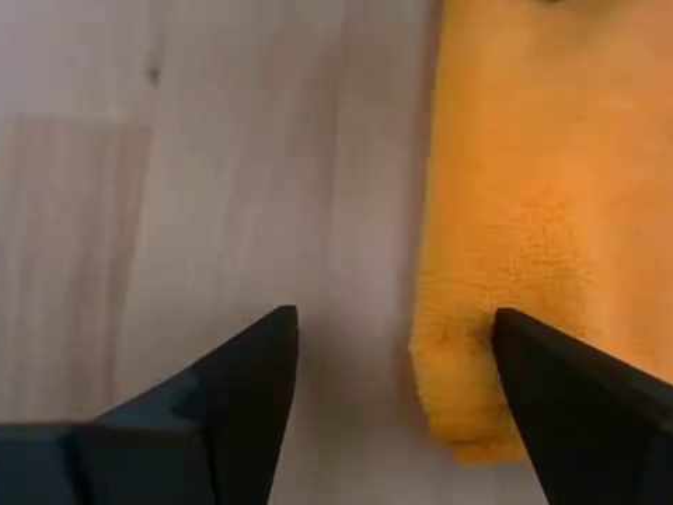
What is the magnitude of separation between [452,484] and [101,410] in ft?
0.281

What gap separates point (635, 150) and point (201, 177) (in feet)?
0.396

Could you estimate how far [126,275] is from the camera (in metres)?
0.114

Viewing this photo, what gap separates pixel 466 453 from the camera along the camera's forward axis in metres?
0.108

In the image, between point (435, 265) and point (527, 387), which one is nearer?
point (527, 387)

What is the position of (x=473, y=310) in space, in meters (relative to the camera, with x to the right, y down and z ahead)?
(0.034, 0.014, 0.112)

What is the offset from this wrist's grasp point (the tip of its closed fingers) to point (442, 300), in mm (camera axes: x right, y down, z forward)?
(10, -7, 4)

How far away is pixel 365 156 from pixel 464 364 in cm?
6.0

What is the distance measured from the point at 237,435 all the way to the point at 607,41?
14.4 cm

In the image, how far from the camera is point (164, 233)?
0.382ft

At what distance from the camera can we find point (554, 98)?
125 mm

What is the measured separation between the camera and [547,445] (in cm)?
8.1

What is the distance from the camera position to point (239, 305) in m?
0.115

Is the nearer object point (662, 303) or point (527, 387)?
point (527, 387)

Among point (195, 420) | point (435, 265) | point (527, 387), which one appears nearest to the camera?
point (195, 420)

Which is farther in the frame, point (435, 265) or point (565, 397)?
point (435, 265)

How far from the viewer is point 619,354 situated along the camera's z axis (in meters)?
0.112

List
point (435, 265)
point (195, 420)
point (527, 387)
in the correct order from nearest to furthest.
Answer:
point (195, 420) → point (527, 387) → point (435, 265)

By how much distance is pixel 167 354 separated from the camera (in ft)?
0.365

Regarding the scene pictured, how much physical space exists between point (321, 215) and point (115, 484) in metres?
0.088

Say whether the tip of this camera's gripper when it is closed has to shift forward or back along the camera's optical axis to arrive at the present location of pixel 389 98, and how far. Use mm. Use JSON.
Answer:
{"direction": "forward", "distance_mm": 21}

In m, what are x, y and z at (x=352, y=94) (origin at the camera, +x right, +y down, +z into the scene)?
(0.005, -0.044, 0.128)

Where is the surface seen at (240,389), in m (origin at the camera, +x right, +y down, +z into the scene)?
(-0.014, 0.020, 0.069)

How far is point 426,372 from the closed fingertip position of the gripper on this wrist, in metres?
0.011

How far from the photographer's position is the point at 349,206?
12.2 cm

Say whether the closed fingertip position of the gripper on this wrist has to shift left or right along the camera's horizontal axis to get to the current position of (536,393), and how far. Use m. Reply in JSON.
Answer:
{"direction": "right", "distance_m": 0.021}

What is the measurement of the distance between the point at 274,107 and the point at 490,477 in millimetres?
112
